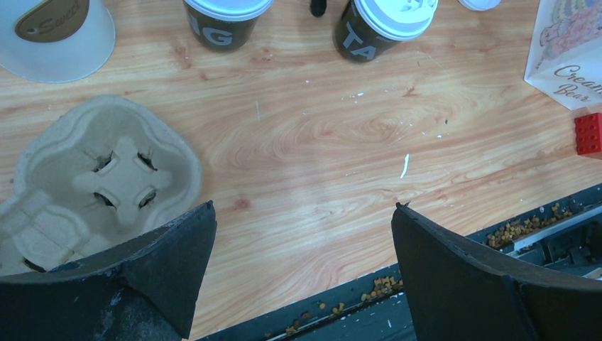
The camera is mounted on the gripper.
I need the actual distance from the pulp cup carrier at (106, 170) to the tabletop at (341, 142), not the on-screen one. (Unit: centimeters) Answer in a sentence.
Answer: The distance separating the pulp cup carrier at (106, 170) and the tabletop at (341, 142) is roughly 23.9 centimeters.
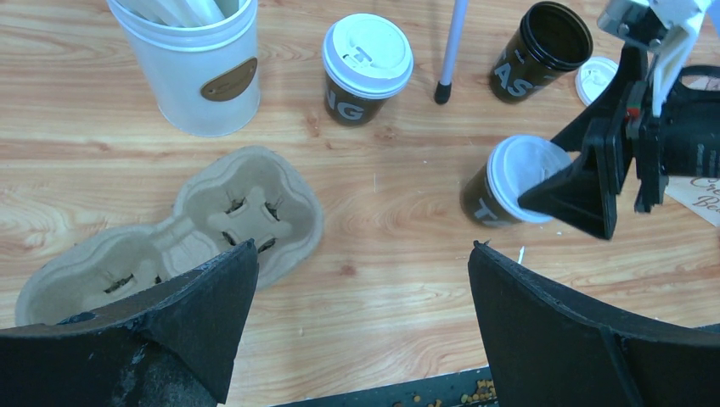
I need the actual distance from the point at (25, 198) to the brown carrier tray at (255, 211), not the on-screen one. (Unit: centimeters) Answer in a sentence.
Answer: The distance separating the point at (25, 198) and the brown carrier tray at (255, 211) is roughly 20.7 centimeters.
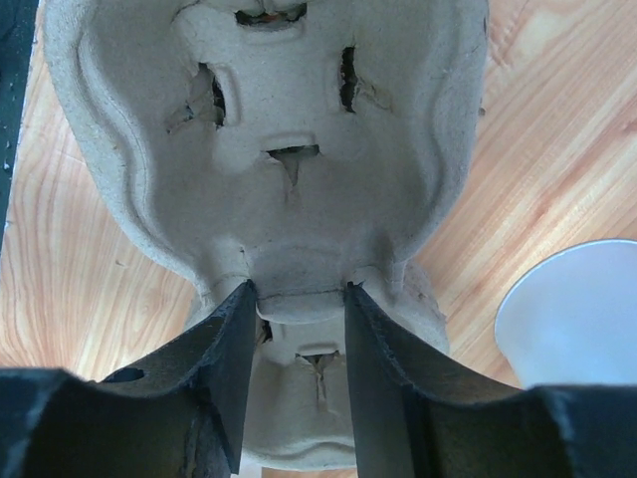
I need the actual distance from the brown pulp tray at (272, 111) to the point at (467, 59), not the on-screen one. (Unit: centimeters) Answer in a sentence.
Answer: The distance separating the brown pulp tray at (272, 111) and the point at (467, 59) is roughly 6.8 centimeters.
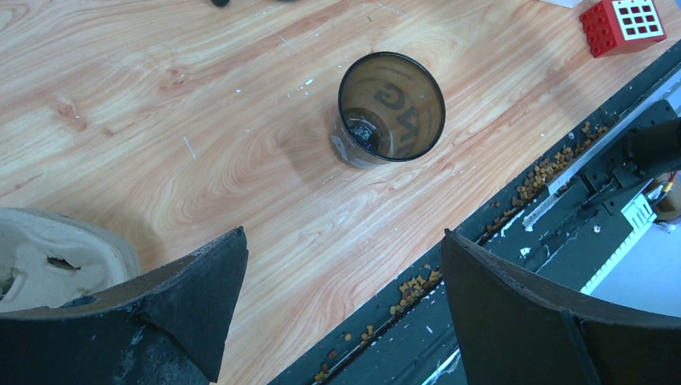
I need the actual distance from the pulp tray at (48, 257) to the red block at (622, 26), not the on-screen one. (Unit: centimeters) Answer in a sentence.
Answer: The distance separating the pulp tray at (48, 257) and the red block at (622, 26) is roughly 65.0 centimeters.
